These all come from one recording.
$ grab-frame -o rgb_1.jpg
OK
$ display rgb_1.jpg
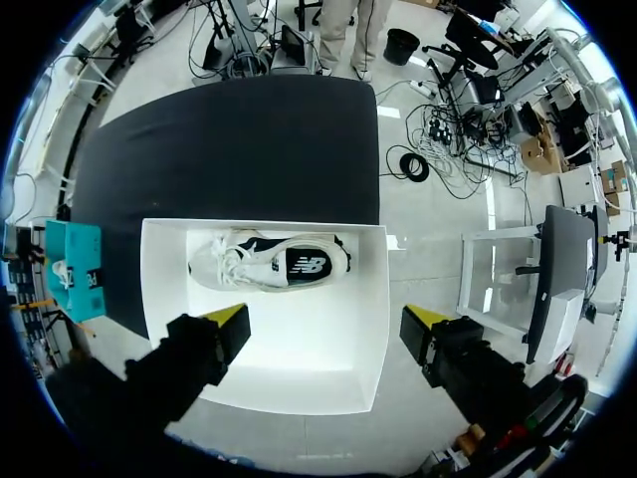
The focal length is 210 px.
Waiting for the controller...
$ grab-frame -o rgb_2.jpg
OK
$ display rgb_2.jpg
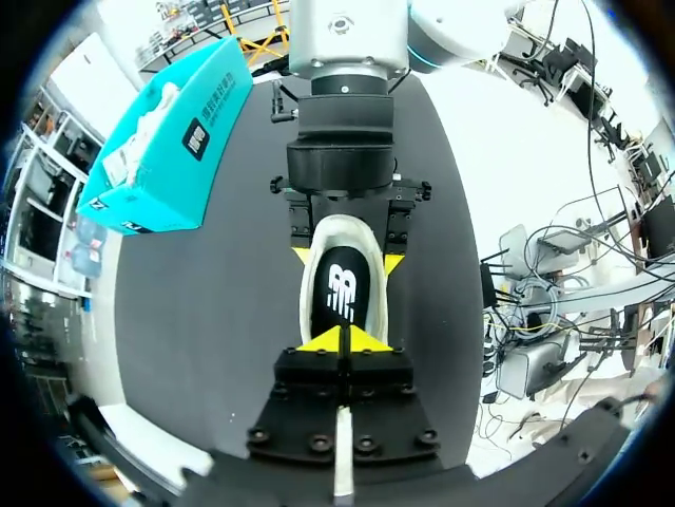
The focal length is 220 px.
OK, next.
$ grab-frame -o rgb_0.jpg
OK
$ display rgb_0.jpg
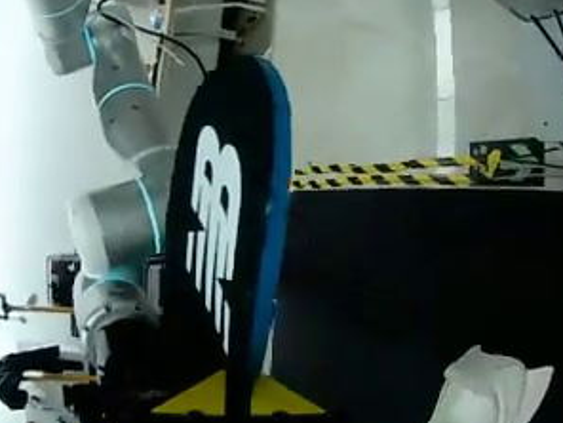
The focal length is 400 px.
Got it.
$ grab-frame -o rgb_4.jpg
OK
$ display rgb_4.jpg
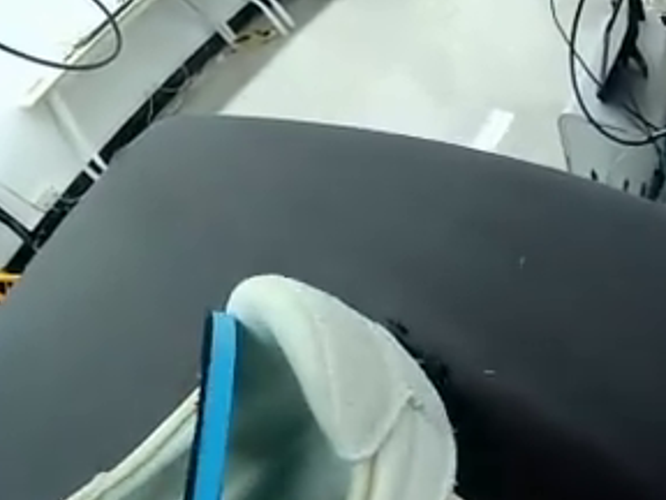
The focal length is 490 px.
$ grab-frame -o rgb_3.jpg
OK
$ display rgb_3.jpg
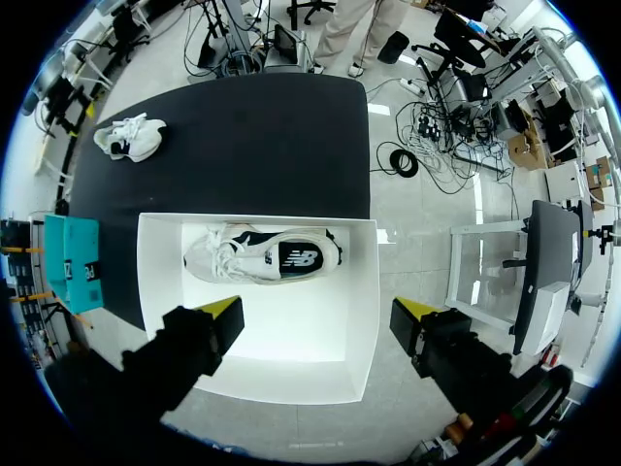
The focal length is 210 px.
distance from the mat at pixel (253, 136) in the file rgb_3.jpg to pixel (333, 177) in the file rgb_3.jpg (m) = 0.197
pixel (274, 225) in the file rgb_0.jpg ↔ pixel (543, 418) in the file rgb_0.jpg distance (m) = 0.390
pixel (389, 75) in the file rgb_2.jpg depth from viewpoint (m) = 0.137
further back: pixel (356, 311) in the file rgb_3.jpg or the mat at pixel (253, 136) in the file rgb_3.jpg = mat at pixel (253, 136) in the file rgb_3.jpg
